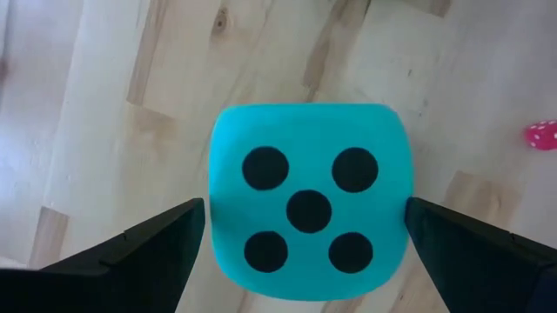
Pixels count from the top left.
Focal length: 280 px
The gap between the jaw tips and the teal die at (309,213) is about 0.6 cm.
